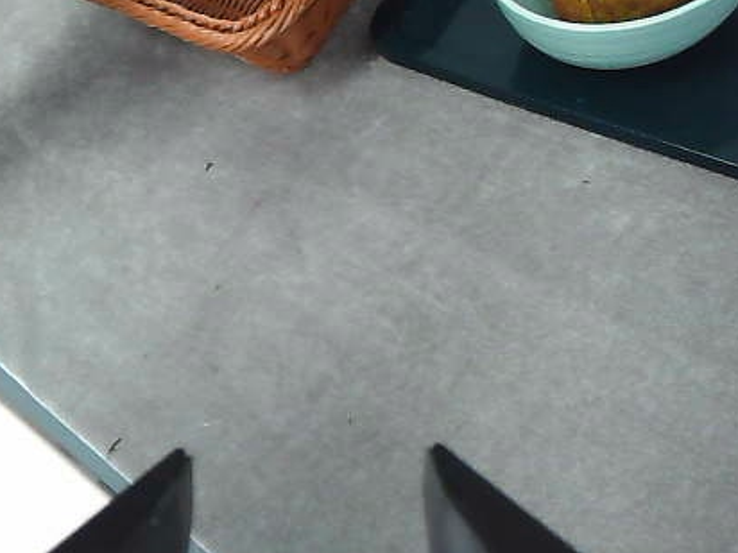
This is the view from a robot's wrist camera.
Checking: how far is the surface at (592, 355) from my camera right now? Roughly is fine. About 33 centimeters.
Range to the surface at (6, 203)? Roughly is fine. About 47 centimeters.
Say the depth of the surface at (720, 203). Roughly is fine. About 34 centimeters.
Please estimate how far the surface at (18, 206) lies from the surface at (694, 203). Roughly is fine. About 36 centimeters.
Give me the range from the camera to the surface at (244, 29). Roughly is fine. About 38 centimeters.
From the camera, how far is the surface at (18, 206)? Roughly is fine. About 46 centimeters.
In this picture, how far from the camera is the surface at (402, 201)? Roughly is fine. About 39 centimeters.
